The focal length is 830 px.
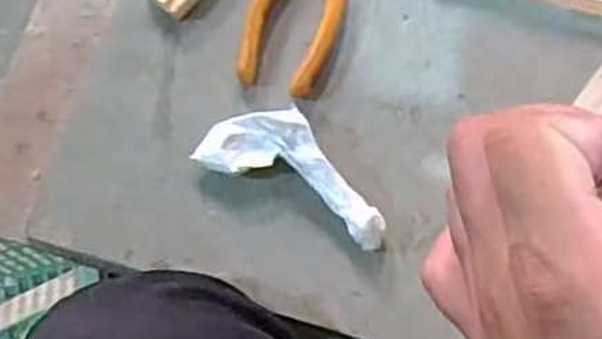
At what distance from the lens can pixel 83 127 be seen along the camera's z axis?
17.99 inches

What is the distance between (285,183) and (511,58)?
14.4cm

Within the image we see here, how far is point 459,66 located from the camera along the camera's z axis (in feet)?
1.502

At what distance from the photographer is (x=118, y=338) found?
35.9 centimetres

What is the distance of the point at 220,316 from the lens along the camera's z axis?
0.380m

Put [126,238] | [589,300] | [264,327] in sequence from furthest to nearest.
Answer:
1. [126,238]
2. [264,327]
3. [589,300]

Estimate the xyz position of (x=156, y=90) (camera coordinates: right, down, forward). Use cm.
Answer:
(-7.9, -4.3, 45.8)

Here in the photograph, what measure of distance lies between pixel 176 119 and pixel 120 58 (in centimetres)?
5.1

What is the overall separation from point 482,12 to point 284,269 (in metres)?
0.183

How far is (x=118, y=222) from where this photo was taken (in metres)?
0.439

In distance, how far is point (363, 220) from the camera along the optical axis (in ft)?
1.365

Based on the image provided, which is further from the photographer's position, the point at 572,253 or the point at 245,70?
the point at 245,70

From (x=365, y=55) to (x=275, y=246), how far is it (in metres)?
0.117

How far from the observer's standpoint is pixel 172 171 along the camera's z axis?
1.456 feet

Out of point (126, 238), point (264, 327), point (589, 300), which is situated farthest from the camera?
point (126, 238)

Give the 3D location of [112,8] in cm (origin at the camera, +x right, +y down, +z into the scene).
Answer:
(-10.9, -9.3, 47.9)

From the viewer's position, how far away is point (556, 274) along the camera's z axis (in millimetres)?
207

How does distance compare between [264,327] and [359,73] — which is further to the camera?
[359,73]

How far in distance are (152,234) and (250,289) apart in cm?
6.1

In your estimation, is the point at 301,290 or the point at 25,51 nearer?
the point at 301,290

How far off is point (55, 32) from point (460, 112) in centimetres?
23.4

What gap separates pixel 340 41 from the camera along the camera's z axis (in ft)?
1.513

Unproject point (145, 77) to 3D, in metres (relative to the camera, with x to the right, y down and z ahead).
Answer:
(-0.086, -0.051, 0.461)
